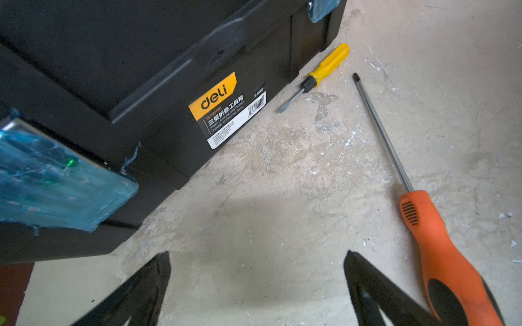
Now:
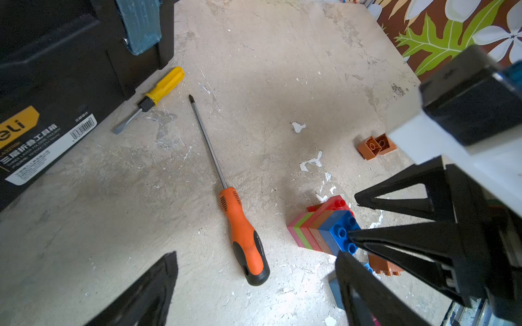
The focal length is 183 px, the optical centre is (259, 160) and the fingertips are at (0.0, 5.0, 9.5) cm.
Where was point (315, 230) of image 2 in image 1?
out of view
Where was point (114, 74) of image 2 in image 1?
[289, 48]
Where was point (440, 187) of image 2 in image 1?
out of view
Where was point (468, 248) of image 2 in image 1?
out of view
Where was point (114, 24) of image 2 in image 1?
out of view
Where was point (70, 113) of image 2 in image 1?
[252, 87]
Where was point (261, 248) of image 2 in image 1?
[501, 314]
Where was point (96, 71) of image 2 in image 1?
[279, 42]
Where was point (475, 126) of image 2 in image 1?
out of view
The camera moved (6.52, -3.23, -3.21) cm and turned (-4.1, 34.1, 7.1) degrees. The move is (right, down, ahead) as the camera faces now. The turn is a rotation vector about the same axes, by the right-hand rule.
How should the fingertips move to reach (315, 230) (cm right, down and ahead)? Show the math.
Same point in image 1: out of view, so can't triangulate
Depth ~ 19.8 cm
Right of the camera ~ 6.1 cm
Down from the camera ~ 7.2 cm
From the fingertips = (right, down, depth) - fingertips = (6.1, 7.2, 19.8) - (0.0, 5.0, 9.5) = (6.1, 2.2, 10.3) cm
Between the fingers? no
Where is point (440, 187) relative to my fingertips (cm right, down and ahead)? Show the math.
Same point in image 1: out of view, so can't triangulate
Depth ~ 15.0 cm
Right of the camera = (x - centre x) * depth / focal length = (440 - 259) * 15.0 / 183 = 14.8 cm
Down from the camera = (y - centre y) * depth / focal length = (187 - 160) * 15.0 / 183 = 2.2 cm
From the fingertips = (right, down, depth) - fingertips = (14.8, 2.2, 15.0) - (0.0, 5.0, 9.5) = (14.8, -2.8, 5.5) cm
Between the fingers? no
